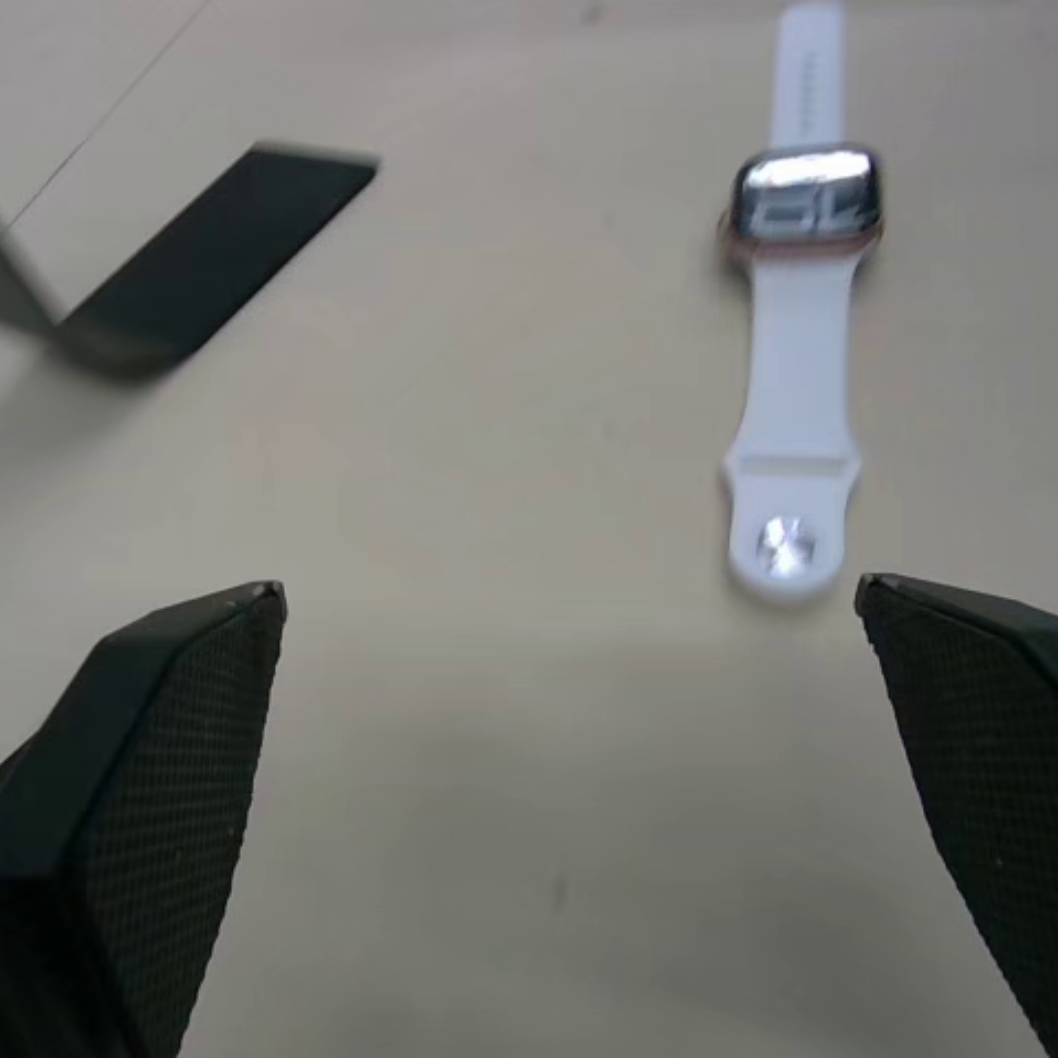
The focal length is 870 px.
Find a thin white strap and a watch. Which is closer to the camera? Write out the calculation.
Thin white strap: pixel (810, 93), depth ≈ 24.5 cm
Watch: pixel (801, 225), depth ≈ 20.2 cm
Depths: 20.2 < 24.5
Closer to the camera: watch
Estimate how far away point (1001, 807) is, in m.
0.07
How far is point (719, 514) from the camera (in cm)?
16.8
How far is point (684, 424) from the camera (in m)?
0.18
